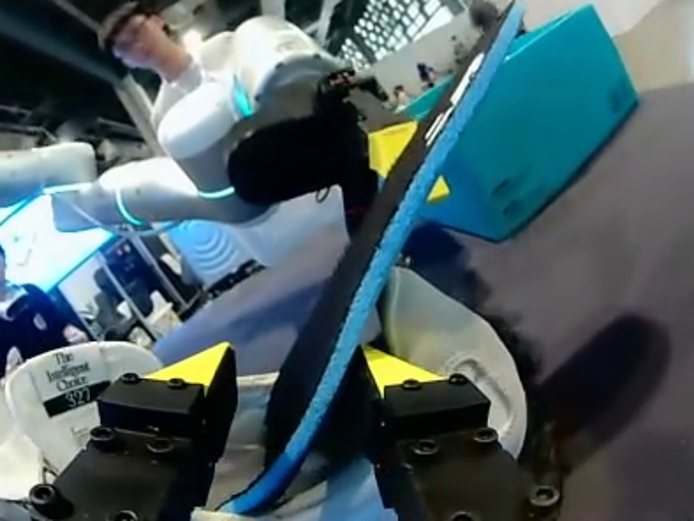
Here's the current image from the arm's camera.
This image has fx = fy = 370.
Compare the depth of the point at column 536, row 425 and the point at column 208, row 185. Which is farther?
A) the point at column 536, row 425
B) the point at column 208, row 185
B
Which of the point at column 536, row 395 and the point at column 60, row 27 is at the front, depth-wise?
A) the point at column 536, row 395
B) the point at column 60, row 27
A
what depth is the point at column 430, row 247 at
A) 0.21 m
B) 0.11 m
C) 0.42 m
C
